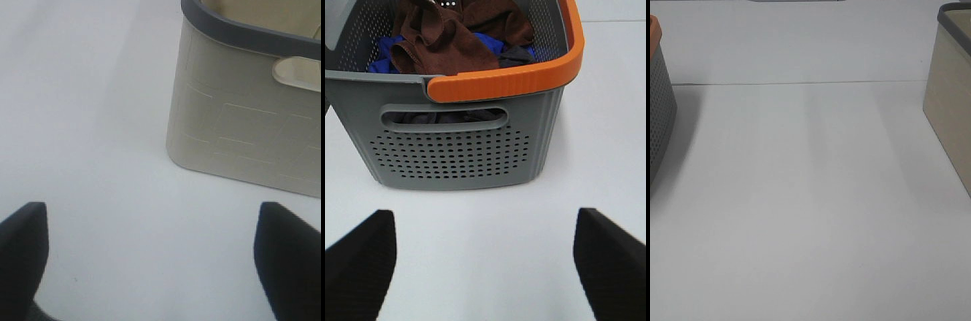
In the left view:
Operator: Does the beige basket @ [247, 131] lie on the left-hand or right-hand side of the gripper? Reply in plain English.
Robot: In this image, the beige basket @ [247, 131] sits on the gripper's right.
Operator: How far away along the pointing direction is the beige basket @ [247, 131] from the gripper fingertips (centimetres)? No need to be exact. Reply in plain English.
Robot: Depth-wise, along the approach, the beige basket @ [247, 131] lies in front of the fingers by 23 centimetres.
